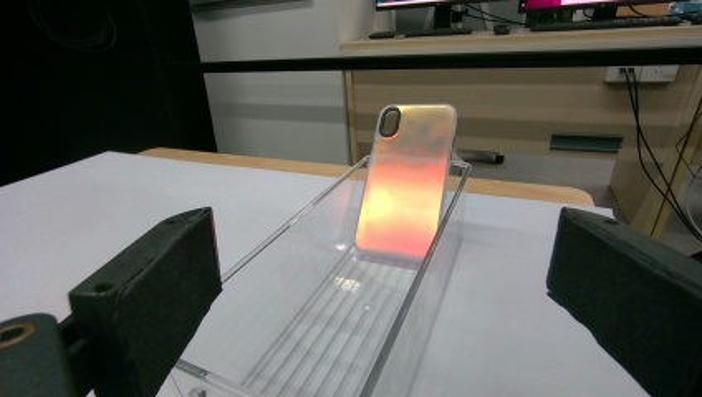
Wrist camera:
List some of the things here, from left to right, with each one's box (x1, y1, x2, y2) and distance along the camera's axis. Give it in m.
clear plastic bin: [172, 157, 470, 397], 0.263 m
iridescent phone case: [356, 104, 457, 258], 0.318 m
black keyboard: [369, 28, 472, 40], 1.555 m
black keyboard: [530, 17, 682, 31], 1.197 m
white power outlet: [604, 66, 642, 83], 1.131 m
white power outlet: [639, 65, 679, 83], 1.075 m

